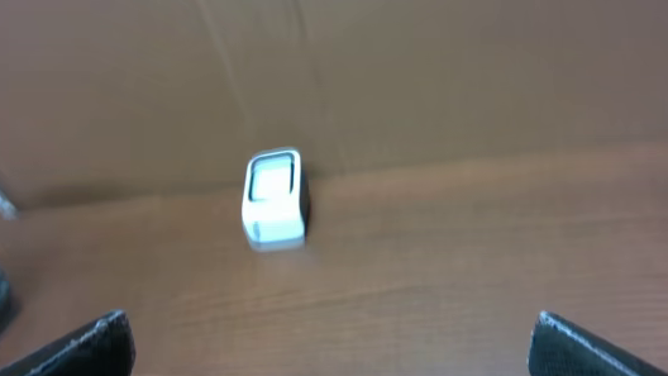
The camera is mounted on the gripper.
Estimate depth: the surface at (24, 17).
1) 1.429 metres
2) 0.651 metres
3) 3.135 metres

2

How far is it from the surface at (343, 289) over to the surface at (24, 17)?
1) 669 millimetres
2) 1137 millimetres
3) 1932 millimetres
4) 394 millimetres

1

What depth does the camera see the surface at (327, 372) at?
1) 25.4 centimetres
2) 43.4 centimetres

2

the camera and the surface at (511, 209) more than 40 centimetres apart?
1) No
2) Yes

2

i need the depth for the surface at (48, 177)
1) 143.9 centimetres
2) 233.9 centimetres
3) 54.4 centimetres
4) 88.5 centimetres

4

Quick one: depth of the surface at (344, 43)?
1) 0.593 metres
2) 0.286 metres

1

